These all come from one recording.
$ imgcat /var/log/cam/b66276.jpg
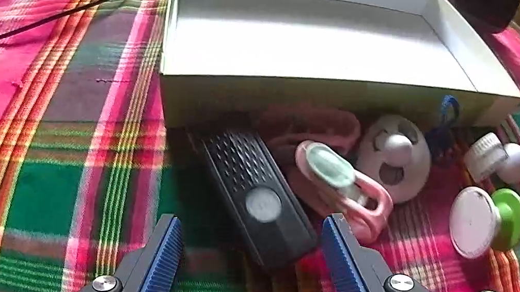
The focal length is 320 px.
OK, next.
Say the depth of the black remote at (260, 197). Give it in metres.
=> approximately 0.115 meters
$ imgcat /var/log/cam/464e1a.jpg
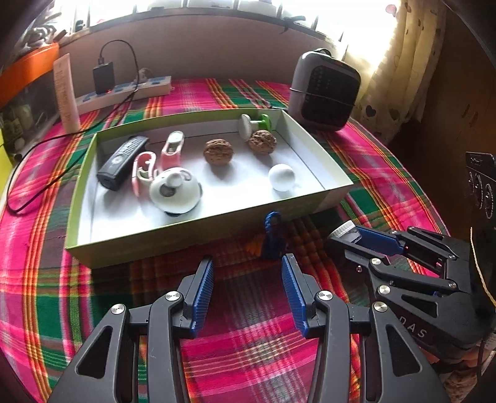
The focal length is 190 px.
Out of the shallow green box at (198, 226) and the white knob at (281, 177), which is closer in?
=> the shallow green box
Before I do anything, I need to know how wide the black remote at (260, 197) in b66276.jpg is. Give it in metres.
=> approximately 0.024 meters
